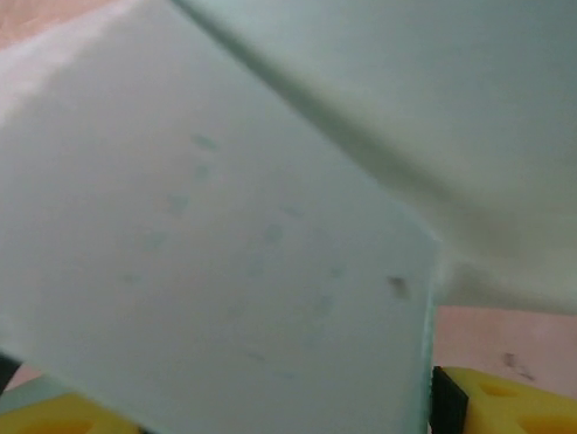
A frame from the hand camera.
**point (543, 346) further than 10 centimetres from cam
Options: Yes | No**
Yes

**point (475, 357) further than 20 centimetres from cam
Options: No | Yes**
No

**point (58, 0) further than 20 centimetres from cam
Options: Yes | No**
Yes

